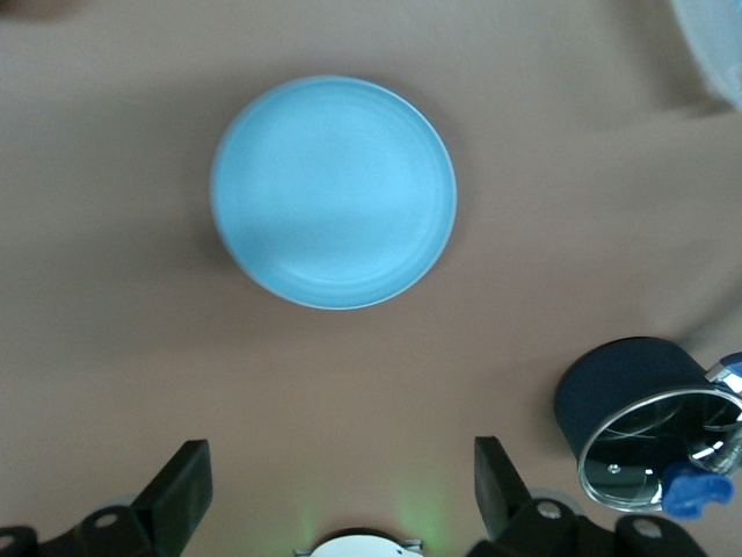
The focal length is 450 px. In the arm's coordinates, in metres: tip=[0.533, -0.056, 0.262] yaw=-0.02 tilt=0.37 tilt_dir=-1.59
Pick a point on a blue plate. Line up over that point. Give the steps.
Blue plate: pixel (333, 182)
Where the gripper would land: (357, 207)
Offset right in the picture ≈ -0.020 m
Offset up in the picture ≈ 0.023 m
Picture right, in the arm's axes = (cos(yaw), sin(yaw)) = (cos(-0.02), sin(-0.02)) = (1.000, -0.020)
Picture up, in the arm's axes = (-sin(yaw), cos(yaw)) = (0.020, 1.000)
Move = offset right * picture right + offset up * picture up = -0.020 * (1.000, -0.020) + 0.023 * (0.020, 1.000) = (-0.020, 0.023) m
Target = tip + move = (0.533, -0.056) + (-0.020, 0.023) = (0.513, -0.033) m
Length of the move = sqrt((-0.020)^2 + 0.023^2) = 0.030 m
Lined up to begin with (within 0.02 m)? 0.030 >= 0.02, so no
